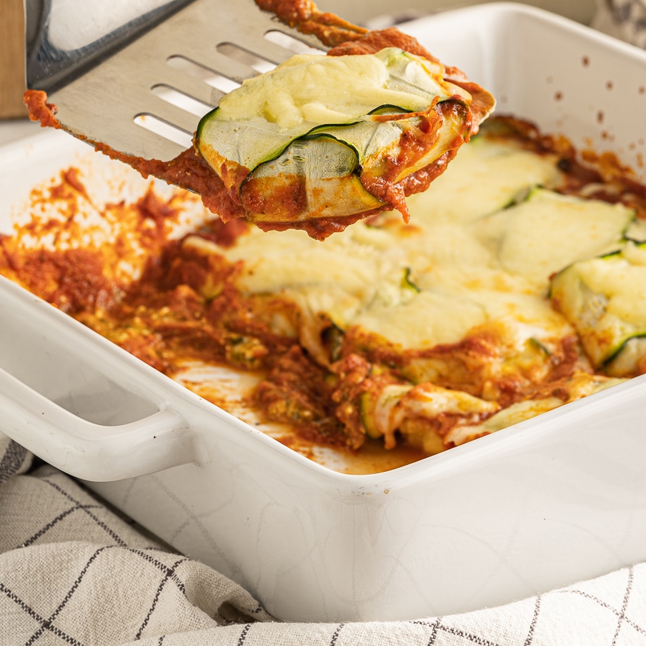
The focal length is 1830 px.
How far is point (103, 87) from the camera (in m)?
0.478
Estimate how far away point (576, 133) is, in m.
0.610
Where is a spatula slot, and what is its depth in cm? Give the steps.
Location: (204, 74)
Edge pixels: (167, 59), (238, 86)
Apparent span = √((238 - 167)² + (86 - 59)²) = 76 px
True span ≈ 2.2 cm
Distance from the camera = focal length × true span / apparent span = 1830 × 2.2 / 76 = 53.0 cm
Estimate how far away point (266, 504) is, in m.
0.421
